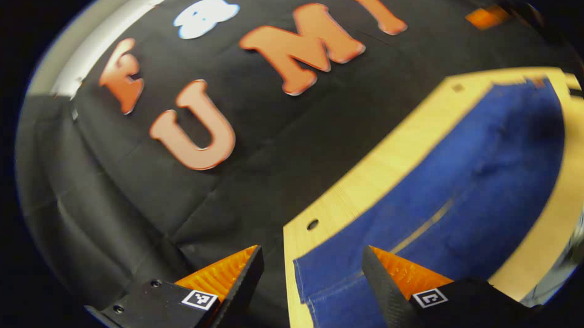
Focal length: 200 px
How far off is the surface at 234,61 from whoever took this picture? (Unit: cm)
About 69.7 cm.
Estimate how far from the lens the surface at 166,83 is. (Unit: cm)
It's 66.5 cm away.
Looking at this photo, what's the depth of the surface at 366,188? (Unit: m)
It's 0.722 m away.
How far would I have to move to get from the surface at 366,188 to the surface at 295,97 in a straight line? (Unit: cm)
Somewhere around 50.9 cm.
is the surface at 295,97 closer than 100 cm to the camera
Yep.
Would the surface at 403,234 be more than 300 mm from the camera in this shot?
Yep.
